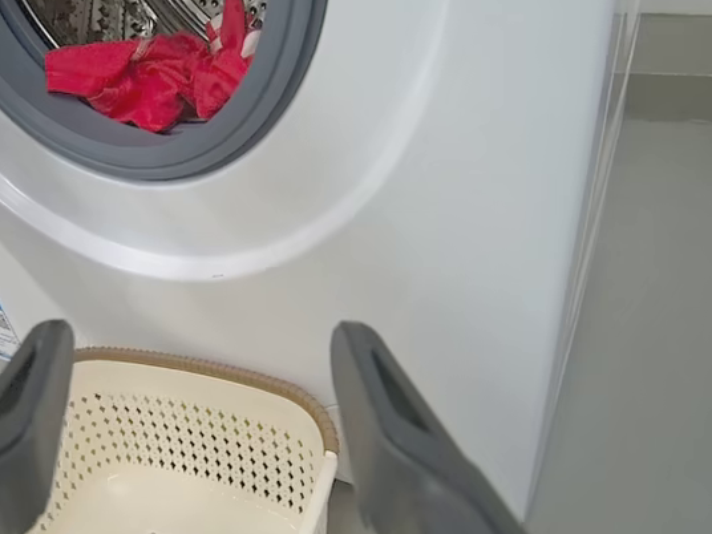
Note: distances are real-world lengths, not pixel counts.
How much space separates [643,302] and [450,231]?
17.62 inches

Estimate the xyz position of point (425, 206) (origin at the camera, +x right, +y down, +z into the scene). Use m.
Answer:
(0.036, -0.032, 0.367)

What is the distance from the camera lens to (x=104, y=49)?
479mm

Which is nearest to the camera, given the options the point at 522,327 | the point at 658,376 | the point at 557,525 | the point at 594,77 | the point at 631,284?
the point at 594,77

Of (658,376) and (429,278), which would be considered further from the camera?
(658,376)

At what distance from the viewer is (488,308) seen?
39.6 centimetres

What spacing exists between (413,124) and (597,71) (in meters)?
0.081

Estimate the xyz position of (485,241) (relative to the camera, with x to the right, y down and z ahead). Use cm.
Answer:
(6.5, -1.4, 36.8)

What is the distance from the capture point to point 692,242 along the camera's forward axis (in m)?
0.820

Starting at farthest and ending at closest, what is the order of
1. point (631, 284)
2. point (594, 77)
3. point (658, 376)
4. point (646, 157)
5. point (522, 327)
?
point (646, 157) > point (631, 284) > point (658, 376) > point (522, 327) > point (594, 77)

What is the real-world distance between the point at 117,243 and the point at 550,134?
1.084 feet

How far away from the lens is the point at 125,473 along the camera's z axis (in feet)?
1.939

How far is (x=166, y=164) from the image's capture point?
436mm

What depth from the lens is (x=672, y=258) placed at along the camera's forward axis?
2.628 feet

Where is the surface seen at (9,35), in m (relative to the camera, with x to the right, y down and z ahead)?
(-0.268, -0.185, 0.463)

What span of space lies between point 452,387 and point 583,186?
164mm

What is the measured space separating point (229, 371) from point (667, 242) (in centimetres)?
54.0

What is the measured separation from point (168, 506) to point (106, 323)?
16.9cm

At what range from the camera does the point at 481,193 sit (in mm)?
350

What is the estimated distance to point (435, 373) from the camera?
44.3cm

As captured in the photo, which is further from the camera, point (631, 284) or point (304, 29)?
point (631, 284)

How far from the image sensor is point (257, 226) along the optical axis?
0.438 metres
